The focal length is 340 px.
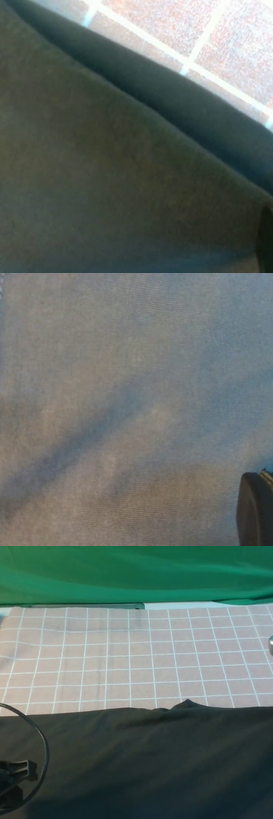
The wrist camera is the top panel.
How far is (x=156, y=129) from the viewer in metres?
0.148

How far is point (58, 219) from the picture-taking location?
0.157 meters

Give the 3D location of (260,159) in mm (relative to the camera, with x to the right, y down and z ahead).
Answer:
(54, 10, 146)

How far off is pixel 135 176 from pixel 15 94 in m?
0.062

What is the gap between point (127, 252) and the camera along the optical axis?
0.515ft

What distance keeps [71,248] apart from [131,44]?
0.097 m

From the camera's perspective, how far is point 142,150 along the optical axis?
0.149 m

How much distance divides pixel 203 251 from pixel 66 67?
100 millimetres

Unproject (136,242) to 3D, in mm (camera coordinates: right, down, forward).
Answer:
(0, 48, 155)

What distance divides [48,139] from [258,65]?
0.100 meters

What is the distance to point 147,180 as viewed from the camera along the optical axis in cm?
14.9

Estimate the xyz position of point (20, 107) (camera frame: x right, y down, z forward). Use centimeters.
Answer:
(-5.0, -1.2, 15.3)

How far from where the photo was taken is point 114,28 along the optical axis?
0.154 m

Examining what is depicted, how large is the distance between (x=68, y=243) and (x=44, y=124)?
0.055m

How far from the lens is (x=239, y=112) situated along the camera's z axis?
0.495 feet

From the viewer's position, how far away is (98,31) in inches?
6.10

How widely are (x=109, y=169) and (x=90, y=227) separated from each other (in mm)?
29

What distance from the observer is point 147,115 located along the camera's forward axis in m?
0.149
